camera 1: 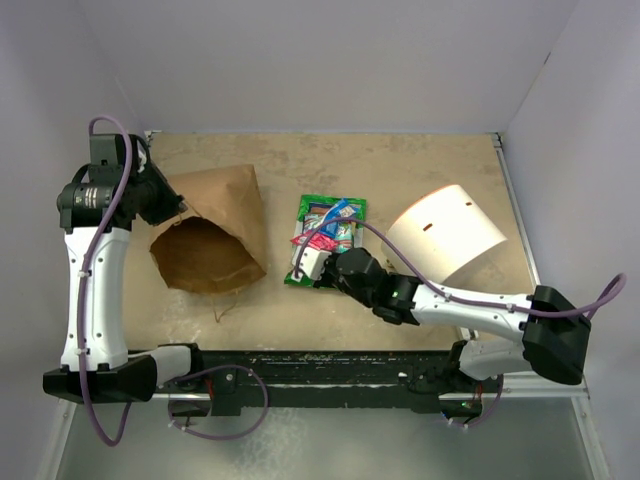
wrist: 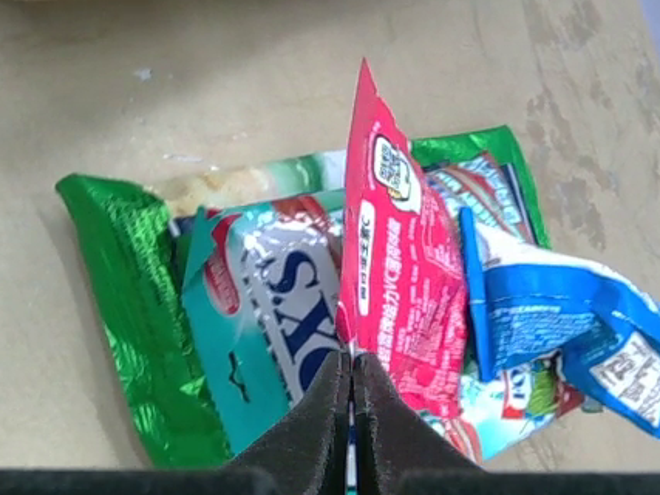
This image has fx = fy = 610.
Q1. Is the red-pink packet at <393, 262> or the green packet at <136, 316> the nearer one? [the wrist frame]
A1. The red-pink packet.

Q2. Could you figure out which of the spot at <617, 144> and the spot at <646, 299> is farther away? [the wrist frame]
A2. The spot at <617, 144>.

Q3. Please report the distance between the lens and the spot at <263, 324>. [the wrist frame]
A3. 212 millimetres.

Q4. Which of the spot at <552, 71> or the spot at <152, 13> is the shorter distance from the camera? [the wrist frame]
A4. The spot at <152, 13>.

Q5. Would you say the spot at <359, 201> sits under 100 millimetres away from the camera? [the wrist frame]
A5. No.

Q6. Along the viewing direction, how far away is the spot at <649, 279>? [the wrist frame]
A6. 483 millimetres.

